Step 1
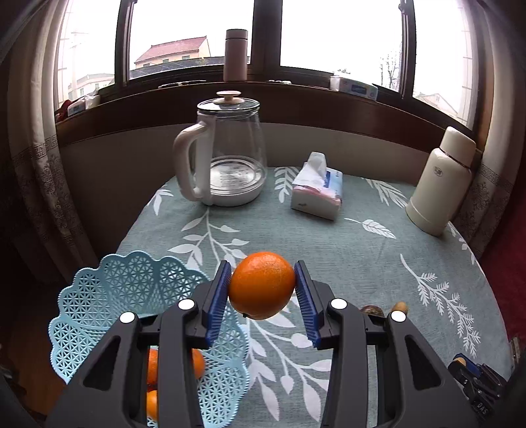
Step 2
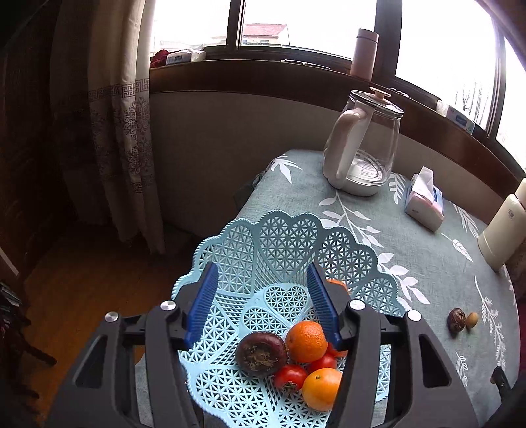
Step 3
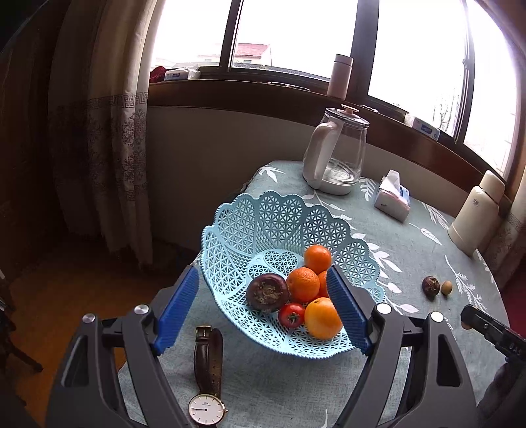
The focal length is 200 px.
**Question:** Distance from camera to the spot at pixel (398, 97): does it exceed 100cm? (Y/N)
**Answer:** N

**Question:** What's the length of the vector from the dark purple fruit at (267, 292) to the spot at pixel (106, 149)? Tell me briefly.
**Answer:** Close to 94.4cm.

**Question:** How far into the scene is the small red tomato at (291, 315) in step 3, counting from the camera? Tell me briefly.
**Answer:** 17.7cm, roughly.

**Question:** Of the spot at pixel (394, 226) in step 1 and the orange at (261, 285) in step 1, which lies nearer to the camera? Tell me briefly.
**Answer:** The orange at (261, 285) in step 1, I think.

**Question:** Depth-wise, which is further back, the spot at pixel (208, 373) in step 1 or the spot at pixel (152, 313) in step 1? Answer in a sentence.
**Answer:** The spot at pixel (152, 313) in step 1 is further.

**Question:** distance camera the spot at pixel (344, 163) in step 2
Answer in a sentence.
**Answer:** The camera is 32.9cm from the spot at pixel (344, 163) in step 2.

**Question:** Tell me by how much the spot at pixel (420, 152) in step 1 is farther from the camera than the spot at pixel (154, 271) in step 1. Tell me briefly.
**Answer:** Approximately 32.2cm.

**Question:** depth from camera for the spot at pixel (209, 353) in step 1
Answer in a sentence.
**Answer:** It's 17.4cm away.

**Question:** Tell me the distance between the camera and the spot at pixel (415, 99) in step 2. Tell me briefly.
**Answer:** Close to 44.6cm.

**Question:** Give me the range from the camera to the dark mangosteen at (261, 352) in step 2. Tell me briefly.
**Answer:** Looks like 13.2cm.

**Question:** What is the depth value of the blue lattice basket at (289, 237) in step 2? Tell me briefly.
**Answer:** Roughly 21.5cm from the viewpoint.

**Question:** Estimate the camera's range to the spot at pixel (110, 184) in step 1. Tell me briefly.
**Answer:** Roughly 60.8cm from the viewpoint.

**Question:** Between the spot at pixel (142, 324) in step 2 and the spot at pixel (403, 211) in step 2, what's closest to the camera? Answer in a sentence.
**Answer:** It looks like the spot at pixel (142, 324) in step 2 is nearer.

